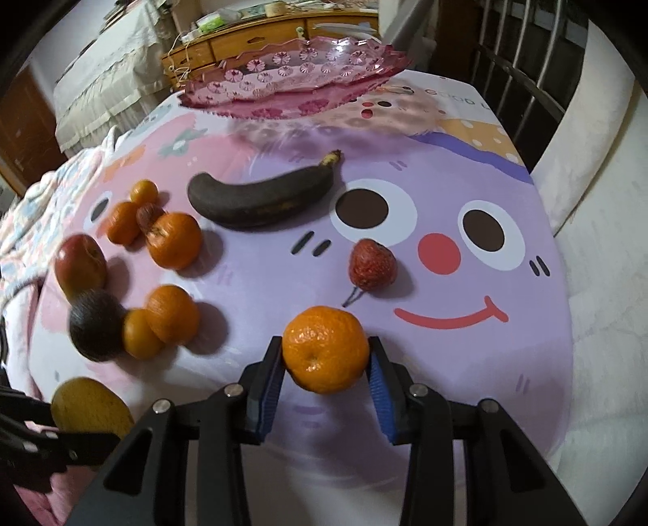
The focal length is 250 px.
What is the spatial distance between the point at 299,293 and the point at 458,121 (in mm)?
288

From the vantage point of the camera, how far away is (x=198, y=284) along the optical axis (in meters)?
0.17

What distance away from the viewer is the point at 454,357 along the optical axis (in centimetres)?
13.2

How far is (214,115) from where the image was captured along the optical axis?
0.28m

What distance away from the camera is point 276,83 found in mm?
283

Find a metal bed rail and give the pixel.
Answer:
(526, 83)

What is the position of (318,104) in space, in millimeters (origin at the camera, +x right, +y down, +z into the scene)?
(-6, -155, 181)

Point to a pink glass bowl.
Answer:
[292, 77]

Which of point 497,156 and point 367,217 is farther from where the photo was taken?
point 497,156

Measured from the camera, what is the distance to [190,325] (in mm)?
136

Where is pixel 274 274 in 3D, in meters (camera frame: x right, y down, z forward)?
(-0.034, -0.003, 0.165)

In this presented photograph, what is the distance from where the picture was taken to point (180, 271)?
0.568 feet

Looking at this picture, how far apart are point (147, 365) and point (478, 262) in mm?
259

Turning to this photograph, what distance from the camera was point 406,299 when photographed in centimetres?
15.0

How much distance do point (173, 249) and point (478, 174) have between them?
10.62 inches

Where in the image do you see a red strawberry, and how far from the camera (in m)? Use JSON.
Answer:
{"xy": [371, 265], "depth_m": 0.131}

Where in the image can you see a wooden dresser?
[251,36]

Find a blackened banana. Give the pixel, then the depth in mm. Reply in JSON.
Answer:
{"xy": [263, 198], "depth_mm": 160}

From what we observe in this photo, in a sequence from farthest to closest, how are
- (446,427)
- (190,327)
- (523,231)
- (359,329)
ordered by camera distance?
(523,231), (190,327), (359,329), (446,427)

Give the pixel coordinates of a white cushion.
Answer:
(599, 202)

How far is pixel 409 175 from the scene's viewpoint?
0.19 m

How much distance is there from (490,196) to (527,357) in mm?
142

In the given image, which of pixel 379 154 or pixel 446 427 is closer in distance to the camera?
pixel 446 427
